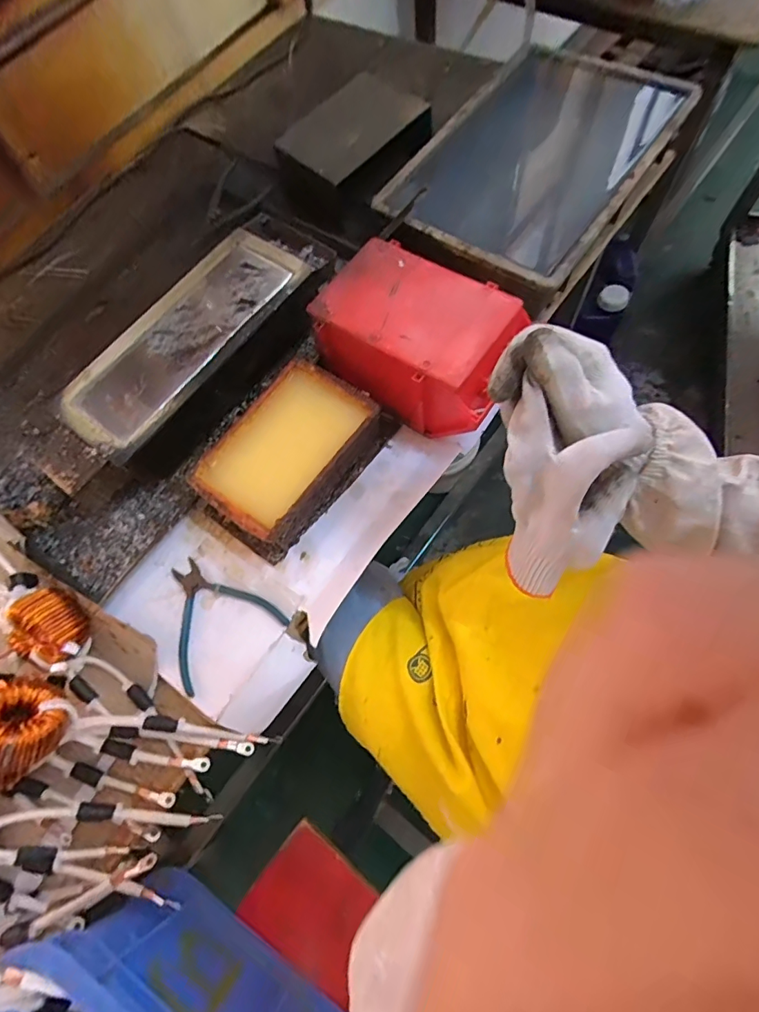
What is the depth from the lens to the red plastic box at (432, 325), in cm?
56.4
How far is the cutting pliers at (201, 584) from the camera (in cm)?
53.4
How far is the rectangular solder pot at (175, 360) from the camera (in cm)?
62.3
